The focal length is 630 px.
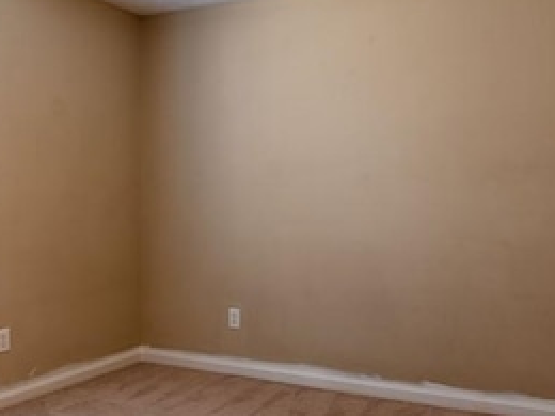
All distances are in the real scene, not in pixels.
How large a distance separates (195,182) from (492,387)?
225cm

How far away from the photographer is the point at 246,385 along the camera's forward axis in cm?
392

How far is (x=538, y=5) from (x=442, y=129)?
0.80 metres

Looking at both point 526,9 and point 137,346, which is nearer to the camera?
point 526,9

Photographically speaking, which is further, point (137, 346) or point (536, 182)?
point (137, 346)

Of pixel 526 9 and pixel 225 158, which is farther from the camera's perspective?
pixel 225 158

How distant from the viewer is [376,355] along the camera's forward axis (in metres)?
3.74

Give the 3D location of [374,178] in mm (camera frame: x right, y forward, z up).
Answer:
(572, 3734, 181)

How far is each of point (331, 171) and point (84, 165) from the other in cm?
158

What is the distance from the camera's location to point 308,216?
12.9 ft

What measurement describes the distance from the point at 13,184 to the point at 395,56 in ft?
7.58

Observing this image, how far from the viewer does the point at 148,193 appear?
4467mm

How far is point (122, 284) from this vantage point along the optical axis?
4.34 m

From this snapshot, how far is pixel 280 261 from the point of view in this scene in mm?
4025

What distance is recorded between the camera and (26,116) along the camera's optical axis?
11.7ft

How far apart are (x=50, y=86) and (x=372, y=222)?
210 centimetres

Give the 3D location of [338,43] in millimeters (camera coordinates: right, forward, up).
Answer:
(367, 3822, 1009)

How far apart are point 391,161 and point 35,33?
2.22 metres

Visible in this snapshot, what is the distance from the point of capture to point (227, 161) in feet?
13.7

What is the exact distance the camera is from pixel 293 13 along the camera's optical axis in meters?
3.95

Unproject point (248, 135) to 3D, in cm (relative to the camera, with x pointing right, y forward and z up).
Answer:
(-19, 411, 48)
